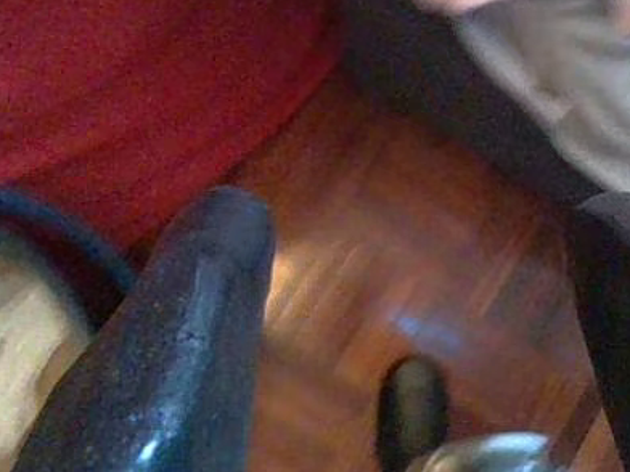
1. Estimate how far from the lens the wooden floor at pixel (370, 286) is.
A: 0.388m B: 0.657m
B
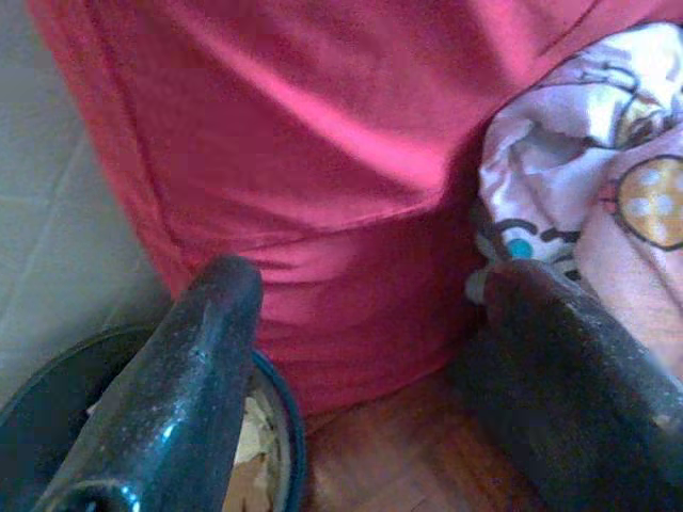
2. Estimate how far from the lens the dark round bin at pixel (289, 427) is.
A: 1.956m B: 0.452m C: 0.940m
B
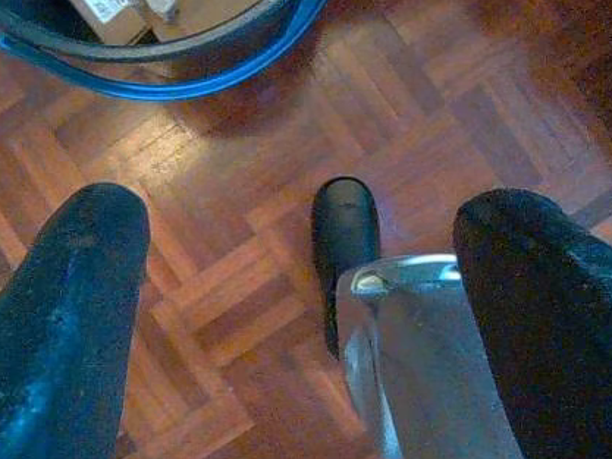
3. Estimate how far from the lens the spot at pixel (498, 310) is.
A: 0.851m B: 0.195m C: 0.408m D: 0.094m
D
